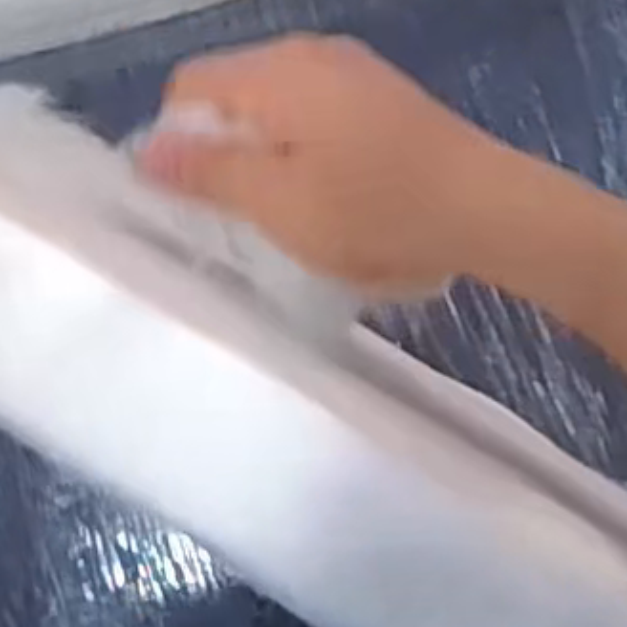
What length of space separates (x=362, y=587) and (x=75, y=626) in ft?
1.632

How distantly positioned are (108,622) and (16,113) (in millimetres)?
445

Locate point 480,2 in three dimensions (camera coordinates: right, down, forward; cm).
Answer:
(11.7, -21.5, 84.4)

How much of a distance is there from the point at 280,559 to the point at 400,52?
56.7 centimetres

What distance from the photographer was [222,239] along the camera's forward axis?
42.9 centimetres

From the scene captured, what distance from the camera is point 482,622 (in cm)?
34.0

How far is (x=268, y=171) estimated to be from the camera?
0.401 meters

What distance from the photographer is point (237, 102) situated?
41.8 centimetres

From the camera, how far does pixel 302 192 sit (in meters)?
0.391

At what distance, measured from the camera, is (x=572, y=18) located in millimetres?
830

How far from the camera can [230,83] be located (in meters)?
0.421

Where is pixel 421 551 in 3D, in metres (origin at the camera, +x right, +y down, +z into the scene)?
(0.032, 0.071, 0.343)

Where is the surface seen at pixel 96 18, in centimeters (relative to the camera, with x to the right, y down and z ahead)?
(-14.4, -19.3, 78.8)

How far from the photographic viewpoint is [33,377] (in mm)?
352

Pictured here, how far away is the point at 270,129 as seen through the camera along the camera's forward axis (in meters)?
0.411
